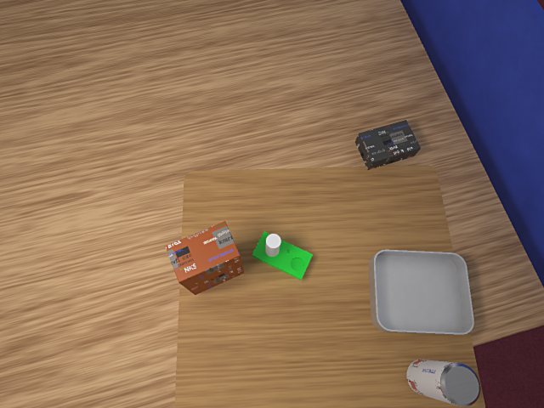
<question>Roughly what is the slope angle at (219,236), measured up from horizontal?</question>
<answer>0°.</answer>
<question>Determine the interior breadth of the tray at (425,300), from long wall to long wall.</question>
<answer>13 centimetres.</answer>
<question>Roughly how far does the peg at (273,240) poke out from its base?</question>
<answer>6 centimetres.</answer>
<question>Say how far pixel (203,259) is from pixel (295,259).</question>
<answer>20 centimetres.</answer>
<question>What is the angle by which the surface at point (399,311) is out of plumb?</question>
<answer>90°.</answer>
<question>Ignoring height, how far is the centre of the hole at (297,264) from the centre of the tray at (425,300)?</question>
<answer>21 centimetres.</answer>
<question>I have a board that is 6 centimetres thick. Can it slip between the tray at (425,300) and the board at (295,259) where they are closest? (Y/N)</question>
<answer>Y.</answer>
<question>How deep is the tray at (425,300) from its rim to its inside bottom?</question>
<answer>3 centimetres.</answer>
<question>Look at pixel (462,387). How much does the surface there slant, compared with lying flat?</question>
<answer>0°.</answer>
